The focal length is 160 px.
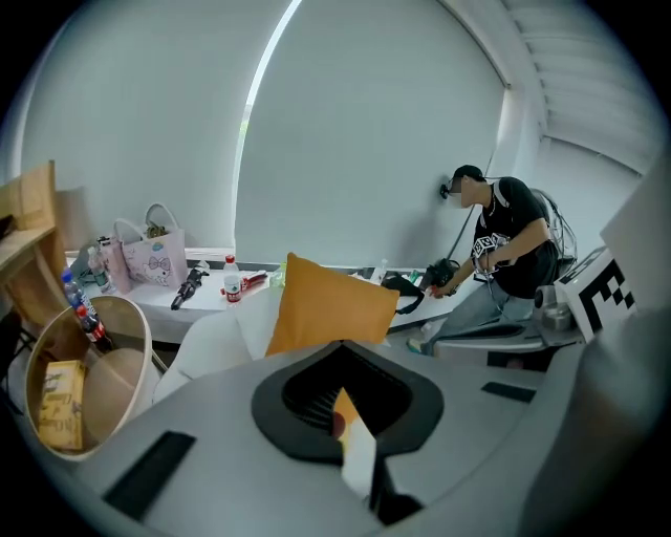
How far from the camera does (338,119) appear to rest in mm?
508

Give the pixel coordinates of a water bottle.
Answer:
(231, 278)

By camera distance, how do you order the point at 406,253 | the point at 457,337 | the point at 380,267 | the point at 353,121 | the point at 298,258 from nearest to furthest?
1. the point at 457,337
2. the point at 298,258
3. the point at 353,121
4. the point at 380,267
5. the point at 406,253

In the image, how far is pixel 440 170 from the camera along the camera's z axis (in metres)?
0.81

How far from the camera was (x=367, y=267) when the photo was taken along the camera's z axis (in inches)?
39.81

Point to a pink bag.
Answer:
[153,258]

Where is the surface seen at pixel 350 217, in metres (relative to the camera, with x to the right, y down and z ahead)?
(0.069, -0.241, 0.773)

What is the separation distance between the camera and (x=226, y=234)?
0.68 m

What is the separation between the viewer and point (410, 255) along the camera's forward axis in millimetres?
1104

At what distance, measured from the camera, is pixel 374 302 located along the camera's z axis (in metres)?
0.47

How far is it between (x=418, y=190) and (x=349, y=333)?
34.83 inches

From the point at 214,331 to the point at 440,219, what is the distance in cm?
143.2

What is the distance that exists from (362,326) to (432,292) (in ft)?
3.38

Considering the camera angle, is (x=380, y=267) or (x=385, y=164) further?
(x=380, y=267)

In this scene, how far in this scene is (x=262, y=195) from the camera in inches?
22.67

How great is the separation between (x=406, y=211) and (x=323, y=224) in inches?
20.38

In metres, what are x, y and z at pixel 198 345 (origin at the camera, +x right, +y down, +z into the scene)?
(-0.400, 0.232, 0.342)

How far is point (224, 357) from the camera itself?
0.38 meters

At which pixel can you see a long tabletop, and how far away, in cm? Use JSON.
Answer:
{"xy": [209, 305], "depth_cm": 52.9}

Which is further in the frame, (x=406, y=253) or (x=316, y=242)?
(x=406, y=253)
